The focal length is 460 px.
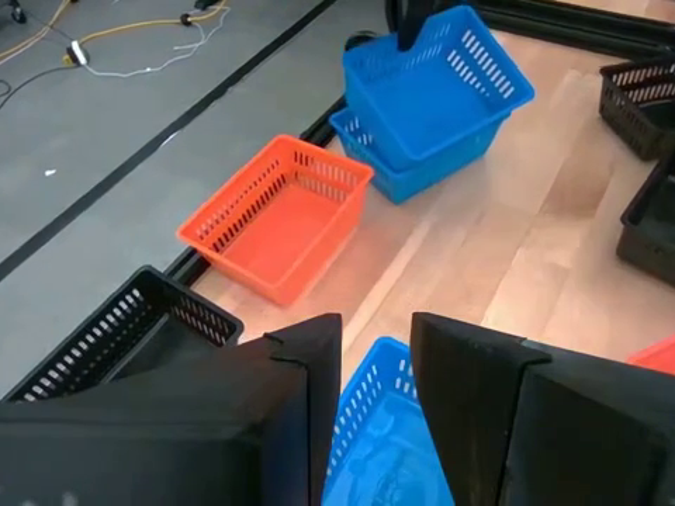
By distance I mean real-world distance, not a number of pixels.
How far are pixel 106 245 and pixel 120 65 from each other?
1140 millimetres

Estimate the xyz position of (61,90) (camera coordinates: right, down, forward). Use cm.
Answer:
(-129.8, -76.3, 212.0)

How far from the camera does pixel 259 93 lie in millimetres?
2004

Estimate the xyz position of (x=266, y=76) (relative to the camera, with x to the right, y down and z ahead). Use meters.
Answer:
(-0.327, -0.811, 2.095)

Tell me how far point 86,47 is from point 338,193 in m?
2.431

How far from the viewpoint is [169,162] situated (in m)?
1.741

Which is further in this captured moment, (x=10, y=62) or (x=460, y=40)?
(x=10, y=62)

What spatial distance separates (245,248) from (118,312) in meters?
0.143

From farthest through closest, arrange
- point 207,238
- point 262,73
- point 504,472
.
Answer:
point 262,73 > point 207,238 > point 504,472

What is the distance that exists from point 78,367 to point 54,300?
1215mm

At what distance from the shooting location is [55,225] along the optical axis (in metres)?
1.574

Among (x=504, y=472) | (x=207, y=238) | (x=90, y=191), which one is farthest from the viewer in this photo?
(x=90, y=191)

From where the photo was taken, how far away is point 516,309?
0.416m

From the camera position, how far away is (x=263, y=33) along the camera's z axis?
7.767ft

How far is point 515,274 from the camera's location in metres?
0.443

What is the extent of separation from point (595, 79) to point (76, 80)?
2.308 meters

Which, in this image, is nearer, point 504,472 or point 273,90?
point 504,472

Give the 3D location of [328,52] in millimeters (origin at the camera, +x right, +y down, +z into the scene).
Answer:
(-45, -964, 2193)

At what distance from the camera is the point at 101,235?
5.004 ft

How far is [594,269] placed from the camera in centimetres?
43.9

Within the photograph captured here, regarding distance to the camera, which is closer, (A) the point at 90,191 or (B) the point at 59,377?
(B) the point at 59,377

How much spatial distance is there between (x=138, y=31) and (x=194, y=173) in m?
1.255

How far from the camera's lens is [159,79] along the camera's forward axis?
212.8 cm
